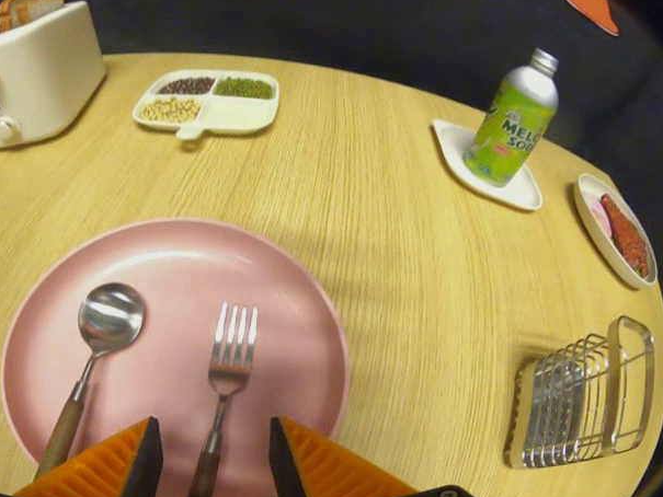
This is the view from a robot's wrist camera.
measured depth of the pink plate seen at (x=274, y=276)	23.9 cm
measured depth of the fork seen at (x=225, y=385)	19.2 cm
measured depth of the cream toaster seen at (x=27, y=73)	22.2 cm
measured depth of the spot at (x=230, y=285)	23.5 cm
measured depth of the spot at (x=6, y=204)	23.9 cm
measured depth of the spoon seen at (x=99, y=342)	18.0 cm
